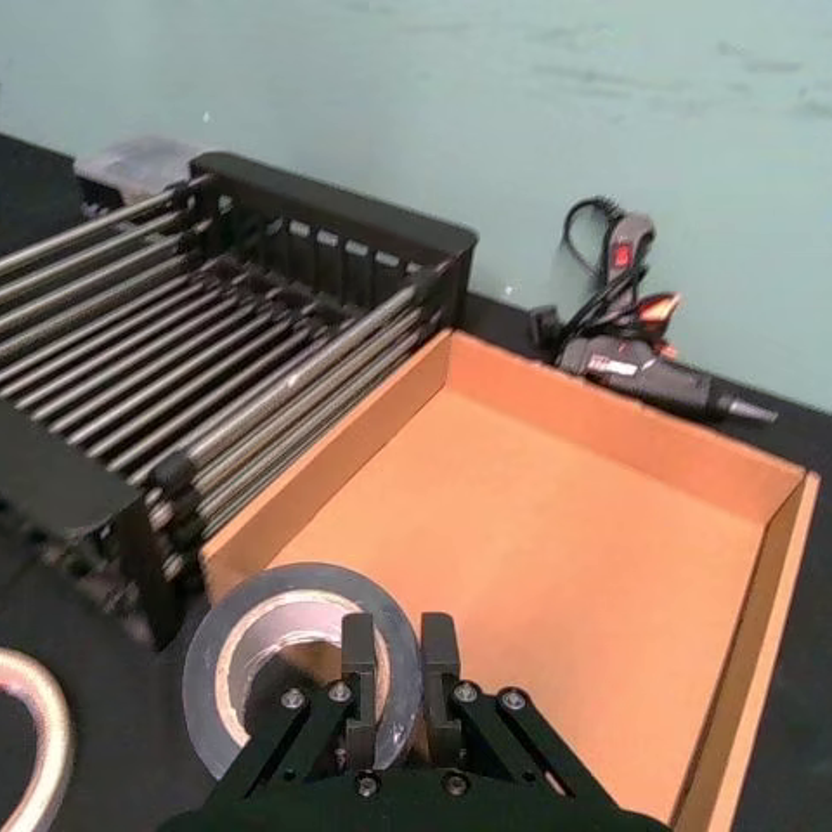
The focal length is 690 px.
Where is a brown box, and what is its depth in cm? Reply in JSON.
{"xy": [609, 550], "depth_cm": 32.8}
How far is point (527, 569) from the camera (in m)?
0.319
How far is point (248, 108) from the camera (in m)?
0.546
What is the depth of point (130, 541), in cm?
23.6
